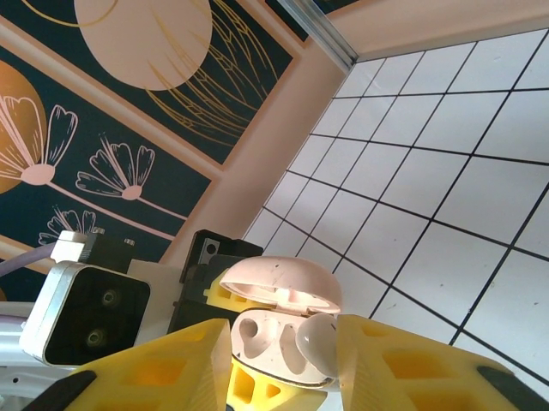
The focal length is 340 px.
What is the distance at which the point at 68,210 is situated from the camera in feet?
2.251

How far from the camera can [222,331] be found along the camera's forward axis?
0.082m

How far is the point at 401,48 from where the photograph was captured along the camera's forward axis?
0.687 meters

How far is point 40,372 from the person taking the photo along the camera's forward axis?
16.37 inches

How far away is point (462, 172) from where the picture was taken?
434mm

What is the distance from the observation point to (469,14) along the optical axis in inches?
21.70

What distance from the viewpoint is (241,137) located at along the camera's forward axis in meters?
0.798

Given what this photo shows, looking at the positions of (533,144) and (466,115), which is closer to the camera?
(533,144)

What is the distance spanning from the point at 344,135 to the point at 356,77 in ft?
0.562

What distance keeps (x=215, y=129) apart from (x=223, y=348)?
72.9 cm

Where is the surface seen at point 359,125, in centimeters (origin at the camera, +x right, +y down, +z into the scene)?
(16.6, -16.2, 65.5)

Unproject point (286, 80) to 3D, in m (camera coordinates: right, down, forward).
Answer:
(0.028, -0.309, 0.808)

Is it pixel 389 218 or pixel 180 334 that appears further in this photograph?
pixel 389 218

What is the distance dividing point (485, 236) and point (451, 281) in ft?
0.203

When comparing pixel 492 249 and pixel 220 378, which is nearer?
pixel 220 378

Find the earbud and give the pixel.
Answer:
(316, 342)

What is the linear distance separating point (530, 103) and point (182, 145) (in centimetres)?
61.7

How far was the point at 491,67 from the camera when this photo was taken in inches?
18.97
